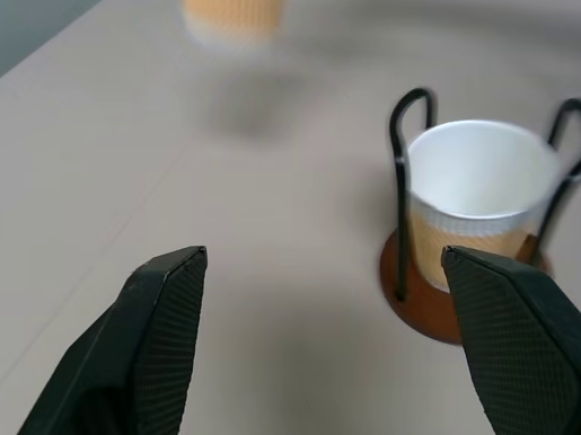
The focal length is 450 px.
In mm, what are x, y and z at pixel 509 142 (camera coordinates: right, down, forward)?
(117, -40, 241)

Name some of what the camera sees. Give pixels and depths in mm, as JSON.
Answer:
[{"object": "holder", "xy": [412, 282], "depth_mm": 292}]

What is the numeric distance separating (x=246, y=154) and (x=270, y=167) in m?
0.032

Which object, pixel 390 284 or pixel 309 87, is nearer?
pixel 390 284

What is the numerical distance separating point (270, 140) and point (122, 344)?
374mm

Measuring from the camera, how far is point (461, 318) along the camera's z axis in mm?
98

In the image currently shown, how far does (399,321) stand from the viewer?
0.946ft

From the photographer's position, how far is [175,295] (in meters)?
0.079

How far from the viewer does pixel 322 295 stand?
30.8 centimetres

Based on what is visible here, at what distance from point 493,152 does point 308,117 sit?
21.9 cm

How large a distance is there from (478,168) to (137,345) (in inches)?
9.16

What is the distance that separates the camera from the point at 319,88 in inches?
18.10

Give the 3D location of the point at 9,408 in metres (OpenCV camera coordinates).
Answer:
(-0.198, 0.135, 0.301)

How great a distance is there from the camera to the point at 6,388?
0.312 meters

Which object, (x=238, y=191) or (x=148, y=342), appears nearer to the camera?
(x=148, y=342)

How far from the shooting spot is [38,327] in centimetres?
34.1

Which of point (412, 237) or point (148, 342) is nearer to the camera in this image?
point (148, 342)

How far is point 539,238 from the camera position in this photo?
0.248m
